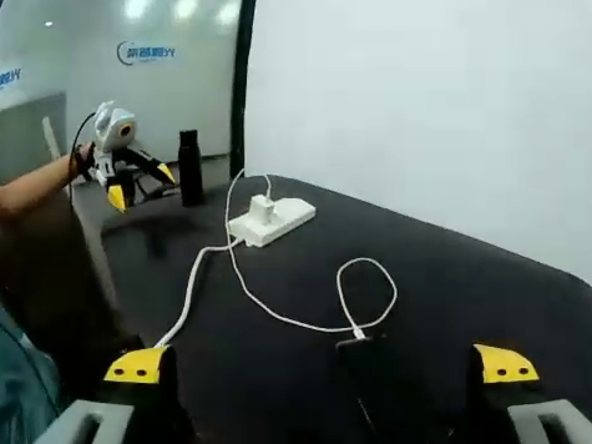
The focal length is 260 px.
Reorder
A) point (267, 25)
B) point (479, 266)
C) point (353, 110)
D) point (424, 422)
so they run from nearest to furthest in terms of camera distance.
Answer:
point (424, 422) → point (479, 266) → point (353, 110) → point (267, 25)

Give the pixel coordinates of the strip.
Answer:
(271, 220)

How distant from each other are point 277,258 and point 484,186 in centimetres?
53.2

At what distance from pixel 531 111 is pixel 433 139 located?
28.6 centimetres

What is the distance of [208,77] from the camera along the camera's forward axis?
38.05 inches

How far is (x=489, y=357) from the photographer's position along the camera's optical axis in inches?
2.81

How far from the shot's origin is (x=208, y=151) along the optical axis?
43.73 inches

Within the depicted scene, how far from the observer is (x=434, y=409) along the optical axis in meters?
0.19

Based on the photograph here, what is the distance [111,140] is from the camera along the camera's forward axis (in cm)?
38.0

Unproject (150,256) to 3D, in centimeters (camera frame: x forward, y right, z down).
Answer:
(46.0, -28.8, 6.5)

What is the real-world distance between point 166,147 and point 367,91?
794mm

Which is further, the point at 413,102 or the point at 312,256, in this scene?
the point at 413,102

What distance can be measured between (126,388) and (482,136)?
2.394ft

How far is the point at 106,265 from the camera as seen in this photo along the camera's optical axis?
41.8 cm

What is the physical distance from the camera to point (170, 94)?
882 mm

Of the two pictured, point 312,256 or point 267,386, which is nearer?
point 267,386

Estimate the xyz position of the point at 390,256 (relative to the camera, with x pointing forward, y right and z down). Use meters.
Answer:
(0.493, 0.186, 0.068)

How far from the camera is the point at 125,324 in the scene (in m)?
0.29
